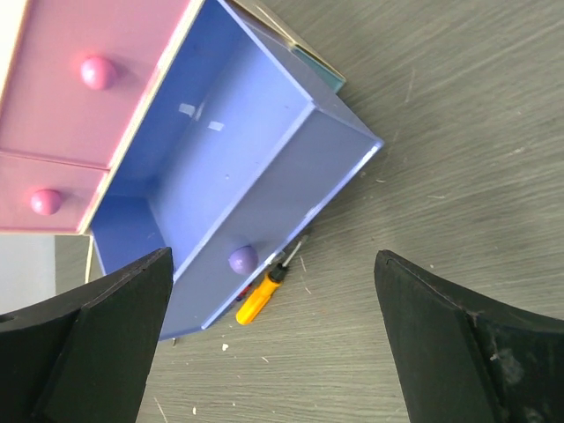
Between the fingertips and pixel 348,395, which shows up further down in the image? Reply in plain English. Pixel 348,395 is further down in the image.
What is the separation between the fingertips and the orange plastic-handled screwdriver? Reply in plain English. The Euclidean distance from the gripper fingertips to the orange plastic-handled screwdriver is 0.217 metres.
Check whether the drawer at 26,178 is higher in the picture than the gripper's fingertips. Yes.
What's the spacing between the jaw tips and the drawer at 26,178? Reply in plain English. The drawer at 26,178 is located 0.201 metres from the end effector's fingertips.
